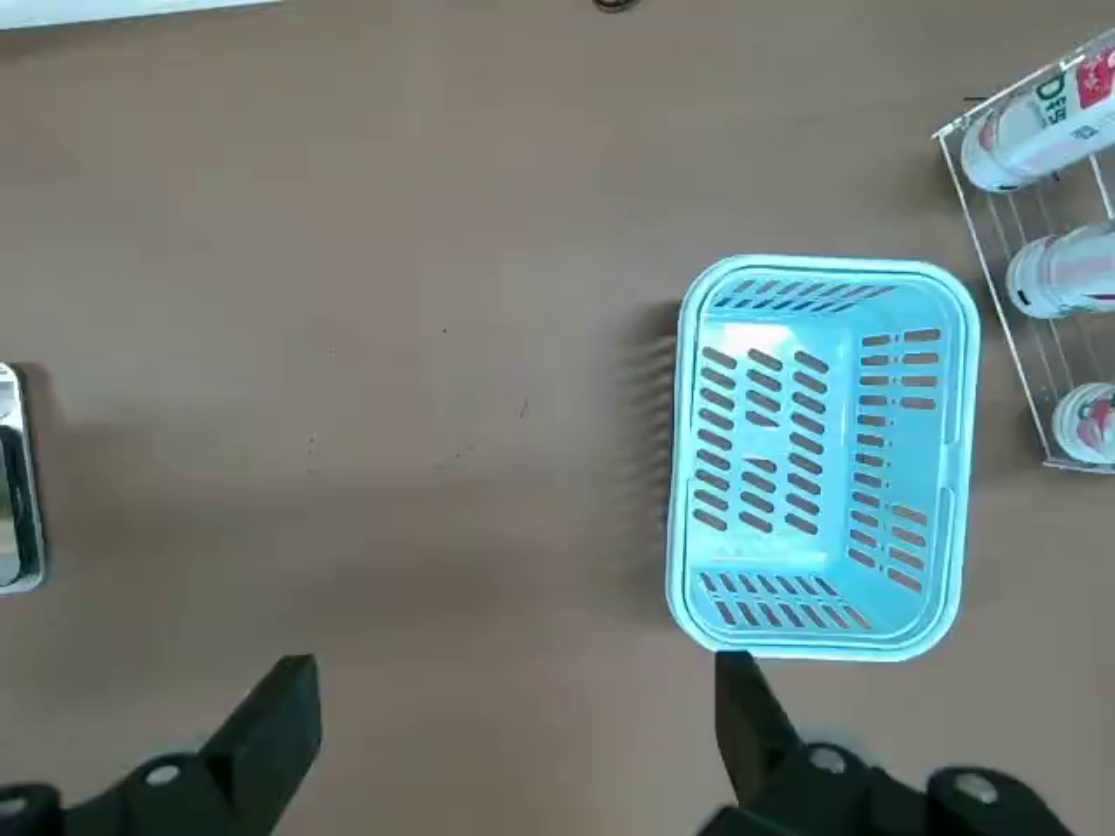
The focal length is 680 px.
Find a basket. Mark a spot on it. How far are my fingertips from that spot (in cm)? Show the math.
Where the fingertips would meet: at (522, 657), depth ≈ 15.6 cm
Basket: at (821, 455), depth ≈ 60.1 cm
Ahead = object depth − fingertip depth = 60.1 − 15.6 = 44.5 cm
Right of the fingertips ≈ 24.2 cm
Down from the fingertips ≈ -2.4 cm
Distance = √(ahead² + right² + down²) = √(44.5² + 24.2² + (-2.4)²) = 50.7 cm
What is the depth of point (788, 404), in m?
0.600
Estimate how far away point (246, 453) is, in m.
0.607
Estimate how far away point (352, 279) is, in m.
0.598
